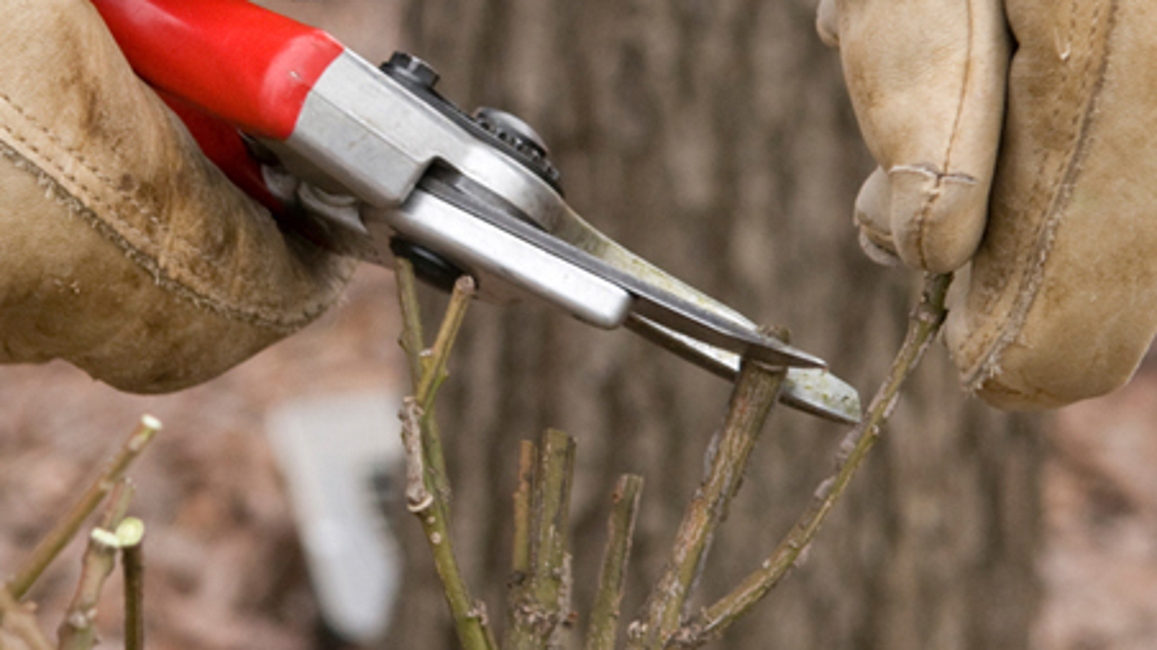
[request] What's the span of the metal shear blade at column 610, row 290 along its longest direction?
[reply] 8 centimetres
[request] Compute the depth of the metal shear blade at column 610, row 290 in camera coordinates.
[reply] 41 centimetres
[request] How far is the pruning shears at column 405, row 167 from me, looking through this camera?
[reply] 43 centimetres
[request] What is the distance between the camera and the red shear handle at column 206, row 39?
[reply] 44 centimetres
